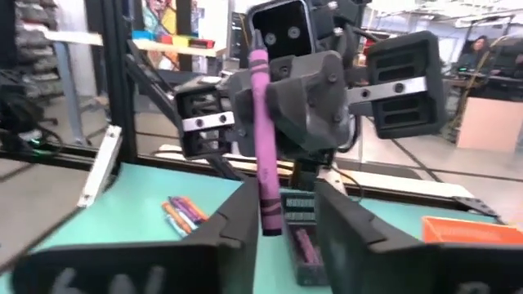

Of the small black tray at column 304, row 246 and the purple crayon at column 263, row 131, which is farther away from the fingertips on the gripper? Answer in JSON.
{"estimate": "small black tray"}
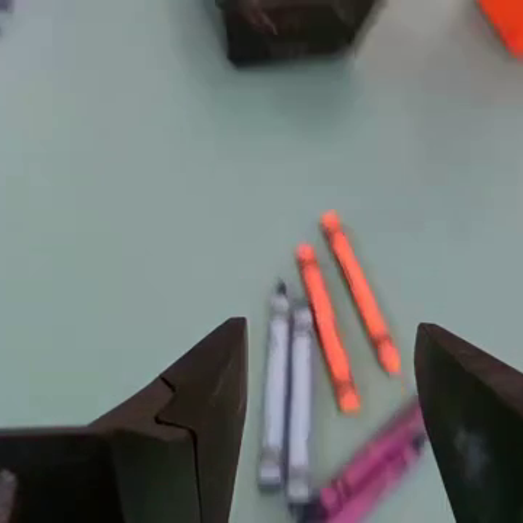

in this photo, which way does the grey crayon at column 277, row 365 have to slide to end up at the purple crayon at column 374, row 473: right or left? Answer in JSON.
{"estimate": "right"}
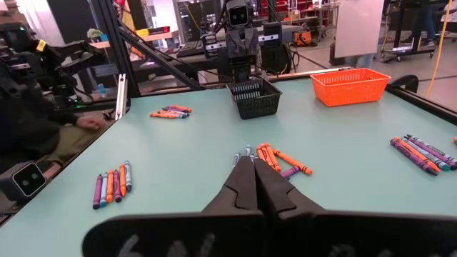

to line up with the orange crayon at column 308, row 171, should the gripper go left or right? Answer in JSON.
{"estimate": "right"}
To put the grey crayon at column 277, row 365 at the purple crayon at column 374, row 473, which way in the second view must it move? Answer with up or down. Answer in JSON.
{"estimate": "down"}
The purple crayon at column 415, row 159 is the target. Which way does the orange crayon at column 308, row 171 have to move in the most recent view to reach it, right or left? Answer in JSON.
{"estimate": "right"}
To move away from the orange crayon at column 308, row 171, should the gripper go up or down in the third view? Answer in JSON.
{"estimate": "up"}
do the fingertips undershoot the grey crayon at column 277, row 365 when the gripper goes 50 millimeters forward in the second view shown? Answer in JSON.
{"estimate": true}
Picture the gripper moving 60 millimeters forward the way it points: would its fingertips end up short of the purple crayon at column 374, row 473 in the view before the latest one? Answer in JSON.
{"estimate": false}
